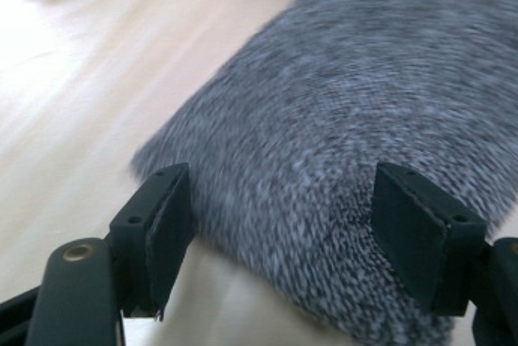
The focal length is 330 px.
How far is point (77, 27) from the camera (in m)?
0.153
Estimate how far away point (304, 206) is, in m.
0.099
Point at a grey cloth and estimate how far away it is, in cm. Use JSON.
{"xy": [401, 75], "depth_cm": 13.9}
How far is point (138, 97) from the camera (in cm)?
13.7
